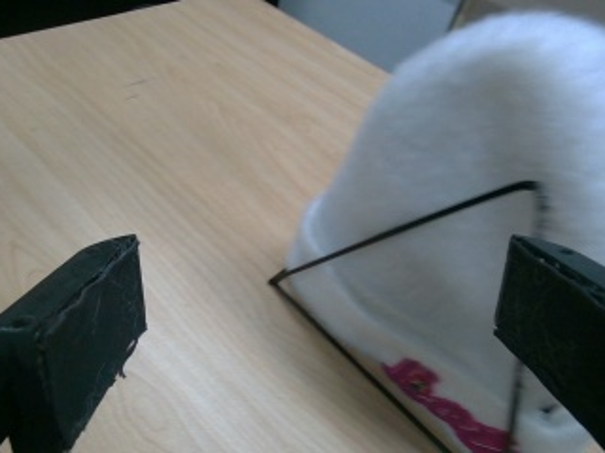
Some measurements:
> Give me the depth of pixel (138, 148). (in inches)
14.6
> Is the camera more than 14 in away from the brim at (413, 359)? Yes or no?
no
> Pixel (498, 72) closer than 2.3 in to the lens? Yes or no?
no
